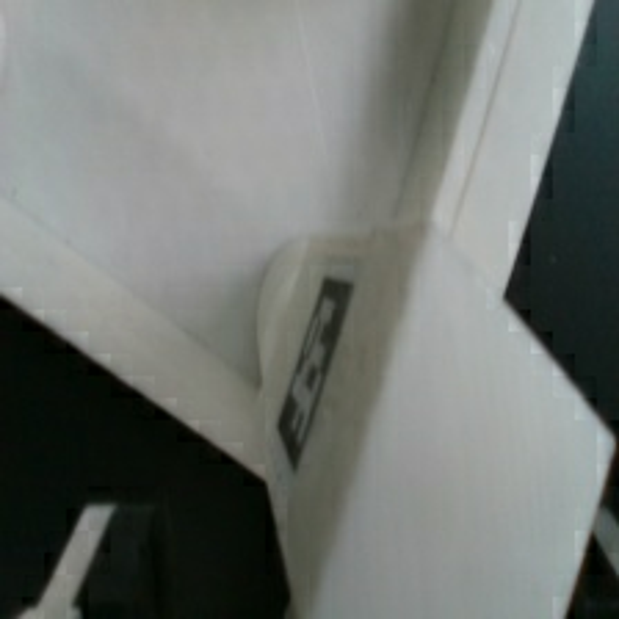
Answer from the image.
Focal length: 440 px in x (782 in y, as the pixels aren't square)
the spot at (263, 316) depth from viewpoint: 13.8 centimeters
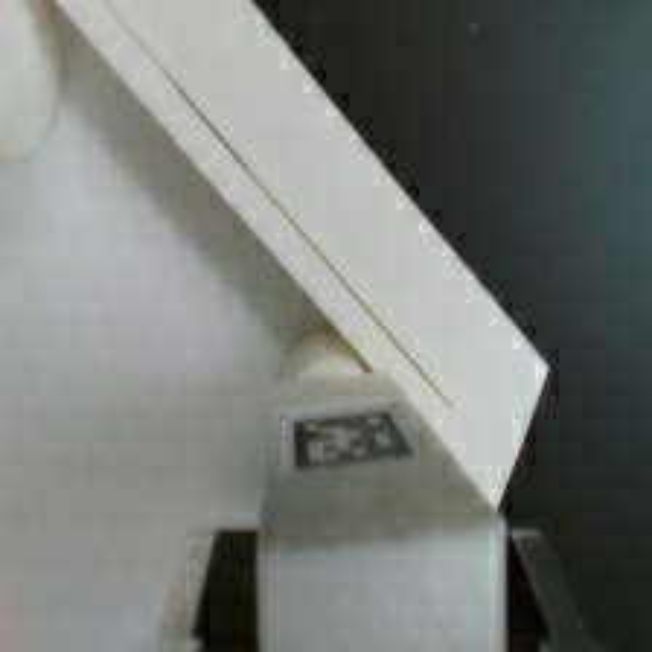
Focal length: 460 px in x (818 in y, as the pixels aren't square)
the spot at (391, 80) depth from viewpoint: 14.9 centimeters
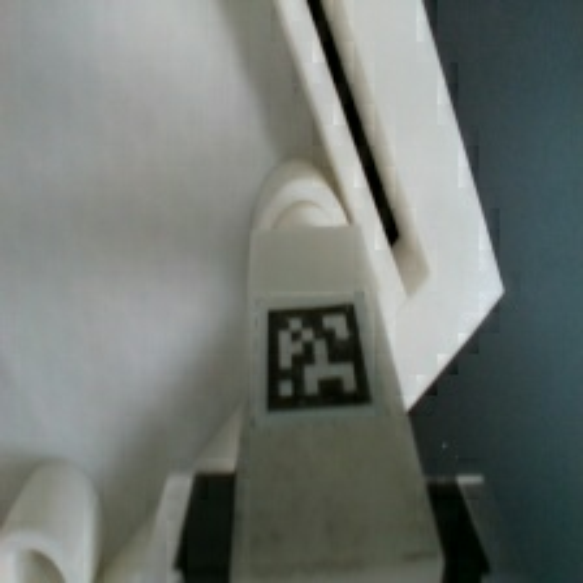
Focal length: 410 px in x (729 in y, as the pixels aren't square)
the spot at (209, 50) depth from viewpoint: 14.4 centimeters
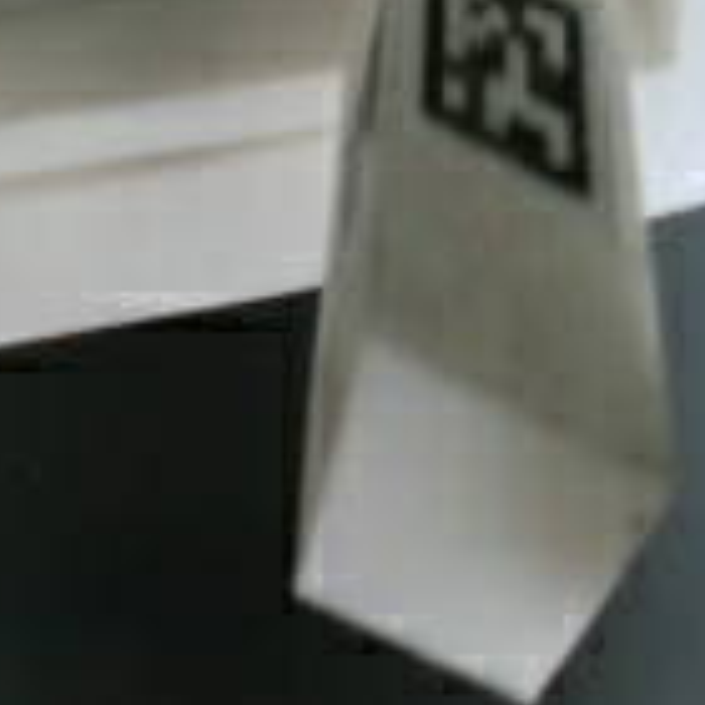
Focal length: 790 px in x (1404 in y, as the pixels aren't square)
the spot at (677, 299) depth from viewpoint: 21.1 centimeters
